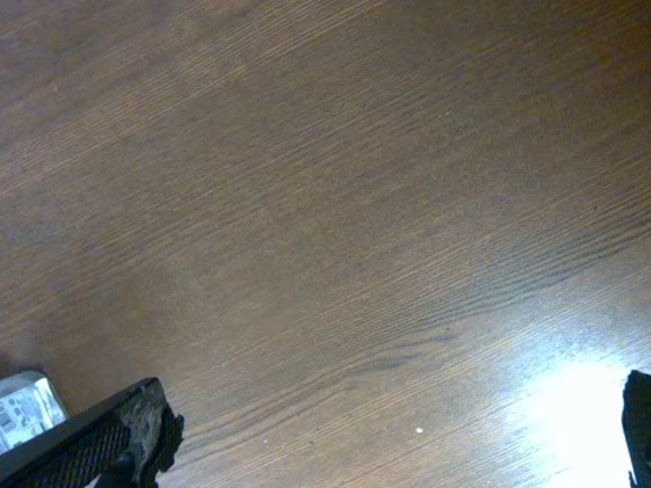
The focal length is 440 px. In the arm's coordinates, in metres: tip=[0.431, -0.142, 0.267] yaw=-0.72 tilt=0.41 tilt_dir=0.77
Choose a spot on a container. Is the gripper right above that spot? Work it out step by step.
Container: pixel (0, 414)
Spot straight below the gripper: (367, 277)
Offset right in the picture ~ -0.255 m
Offset up in the picture ~ -0.091 m
Picture right, in the arm's axes = (cos(yaw), sin(yaw)) = (cos(-0.72), sin(-0.72)) = (0.752, -0.659)
Picture up, in the arm's axes = (-sin(yaw), cos(yaw)) = (0.659, 0.752)
Move = offset right * picture right + offset up * picture up = -0.255 * (0.752, -0.659) + (-0.091) * (0.659, 0.752) = (-0.252, 0.100) m
Target = tip + move = (0.431, -0.142) + (-0.252, 0.100) = (0.179, -0.042) m
Length of the move = sqrt((-0.252)**2 + 0.100**2) = 0.271 m
Lined up (within 0.02 m)? 0.271 >= 0.02, so no
